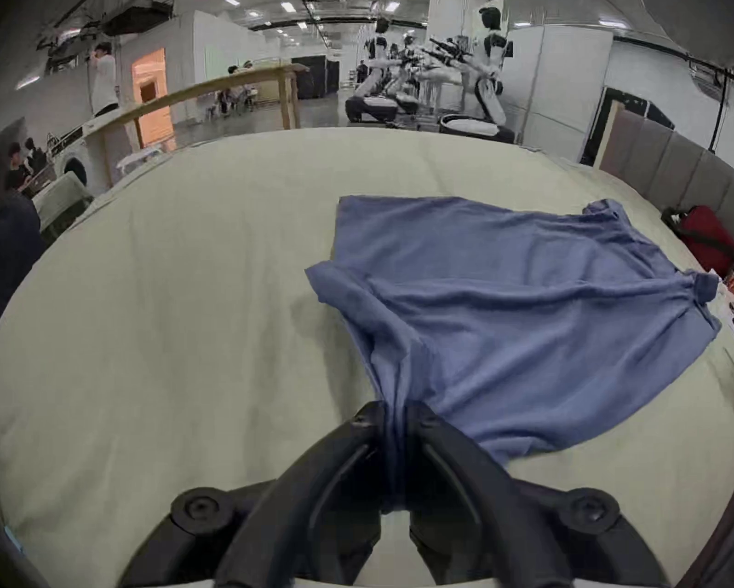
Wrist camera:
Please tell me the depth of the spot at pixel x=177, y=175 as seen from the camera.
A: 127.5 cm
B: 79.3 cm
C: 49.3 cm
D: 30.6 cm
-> C
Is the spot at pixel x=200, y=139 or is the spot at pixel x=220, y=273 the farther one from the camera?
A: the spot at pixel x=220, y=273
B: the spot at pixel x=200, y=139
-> B
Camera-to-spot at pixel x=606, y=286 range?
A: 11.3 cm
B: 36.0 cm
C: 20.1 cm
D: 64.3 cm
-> C
